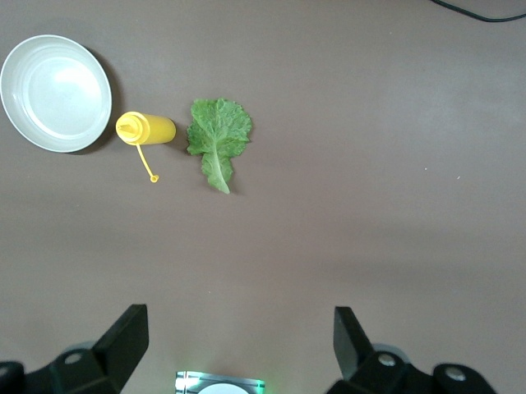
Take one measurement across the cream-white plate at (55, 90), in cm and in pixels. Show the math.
Real size: about 20.1 cm
Opposite edges: (55, 35), (55, 151)
Apparent size = 151 - 35 = 116 px
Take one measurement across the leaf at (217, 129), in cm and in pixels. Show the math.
Real size: about 13.7 cm
Opposite edges: (202, 171), (229, 100)
Apparent size = sqrt((229 - 202)^2 + (171 - 100)^2) = 76 px
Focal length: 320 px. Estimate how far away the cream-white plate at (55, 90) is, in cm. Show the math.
Depth = focal length * real size / apparent size = 320 * 20.1 / 116 = 55.4 cm
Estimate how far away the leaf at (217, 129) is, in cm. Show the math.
Depth = focal length * real size / apparent size = 320 * 13.7 / 76 = 57.7 cm
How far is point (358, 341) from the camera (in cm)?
11.7
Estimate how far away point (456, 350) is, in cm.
66.9
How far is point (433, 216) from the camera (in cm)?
61.1
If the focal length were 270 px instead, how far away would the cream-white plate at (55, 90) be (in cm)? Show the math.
Depth = focal length * real size / apparent size = 270 * 20.1 / 116 = 46.8 cm
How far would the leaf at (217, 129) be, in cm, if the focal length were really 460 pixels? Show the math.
Depth = focal length * real size / apparent size = 460 * 13.7 / 76 = 82.9 cm
